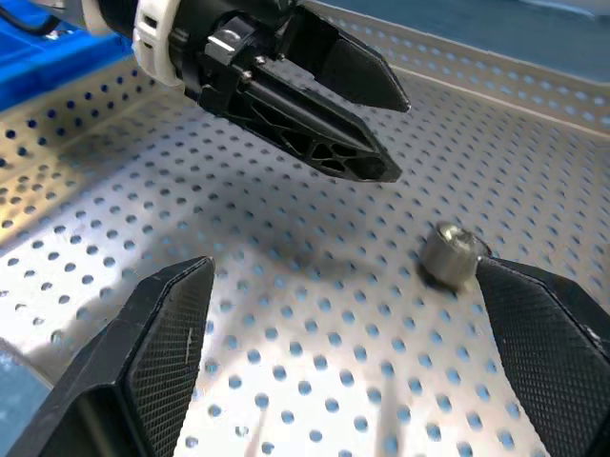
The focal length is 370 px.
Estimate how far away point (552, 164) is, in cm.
30.5
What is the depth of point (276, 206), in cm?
25.5
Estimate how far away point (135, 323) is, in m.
0.07
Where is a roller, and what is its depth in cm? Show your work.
Position in the image: (448, 253)
Edges: (429, 281), (470, 231)
Span in pixels = √((470 - 429)² + (281 - 231)²) = 65 px
Physical span ≈ 3.8 cm
Depth = focal length × physical span / span in pixels = 370 × 3.8 / 65 = 21.6 cm
